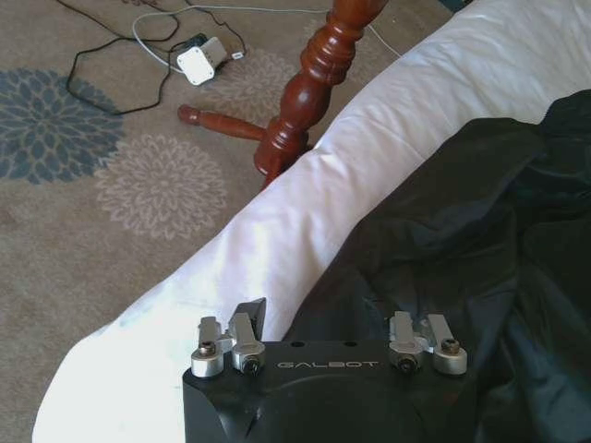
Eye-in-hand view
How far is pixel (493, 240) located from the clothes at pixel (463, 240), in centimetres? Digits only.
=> 3.4
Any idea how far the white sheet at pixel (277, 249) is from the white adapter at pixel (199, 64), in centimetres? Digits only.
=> 105.9
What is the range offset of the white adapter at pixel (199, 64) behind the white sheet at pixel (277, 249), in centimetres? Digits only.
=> 86.7
